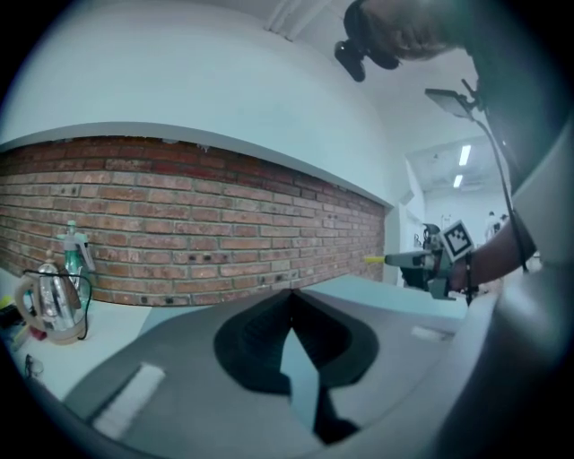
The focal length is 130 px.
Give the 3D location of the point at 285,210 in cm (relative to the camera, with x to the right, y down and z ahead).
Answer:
(-1.1, -8.4, 69.7)

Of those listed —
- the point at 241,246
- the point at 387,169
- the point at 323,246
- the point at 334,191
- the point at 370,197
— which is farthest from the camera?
the point at 387,169

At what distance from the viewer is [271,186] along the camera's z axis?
2.142ft

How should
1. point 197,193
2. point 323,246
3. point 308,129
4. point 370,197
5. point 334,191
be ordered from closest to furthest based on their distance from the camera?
point 197,193
point 308,129
point 323,246
point 334,191
point 370,197

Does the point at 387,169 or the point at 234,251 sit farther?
the point at 387,169

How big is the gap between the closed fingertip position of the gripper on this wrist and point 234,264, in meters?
0.509

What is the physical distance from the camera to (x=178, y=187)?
43.2 cm

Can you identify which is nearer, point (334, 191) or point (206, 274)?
point (206, 274)

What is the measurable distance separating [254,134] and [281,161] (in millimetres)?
183

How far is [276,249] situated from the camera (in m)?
0.662

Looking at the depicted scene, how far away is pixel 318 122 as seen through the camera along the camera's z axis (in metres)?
0.671

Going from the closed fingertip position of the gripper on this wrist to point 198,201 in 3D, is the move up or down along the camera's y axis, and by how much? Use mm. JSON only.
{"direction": "up", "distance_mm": 153}

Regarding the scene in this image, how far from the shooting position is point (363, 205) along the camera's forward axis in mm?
1180

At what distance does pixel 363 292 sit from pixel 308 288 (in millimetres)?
312

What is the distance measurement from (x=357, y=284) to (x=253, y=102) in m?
1.120

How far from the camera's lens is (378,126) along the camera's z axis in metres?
1.337

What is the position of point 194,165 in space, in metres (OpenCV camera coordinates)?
(-0.378, -0.248, 0.460)

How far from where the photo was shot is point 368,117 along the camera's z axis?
3.851 feet

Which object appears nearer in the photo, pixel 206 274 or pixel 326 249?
pixel 206 274

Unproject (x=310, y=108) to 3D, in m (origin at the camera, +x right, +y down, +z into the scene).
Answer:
(0.135, -0.695, 0.642)

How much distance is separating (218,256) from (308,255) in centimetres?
48.7

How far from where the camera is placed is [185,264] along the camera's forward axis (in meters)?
0.440

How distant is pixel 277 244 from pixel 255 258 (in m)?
0.132

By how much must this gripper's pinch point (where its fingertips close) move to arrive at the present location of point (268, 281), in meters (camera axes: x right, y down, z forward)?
(-0.101, 0.217, 0.522)

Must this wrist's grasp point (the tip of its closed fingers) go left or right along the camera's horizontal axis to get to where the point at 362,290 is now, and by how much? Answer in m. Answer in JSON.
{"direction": "right", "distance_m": 0.416}

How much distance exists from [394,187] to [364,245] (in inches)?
37.21

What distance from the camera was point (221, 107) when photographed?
0.386m
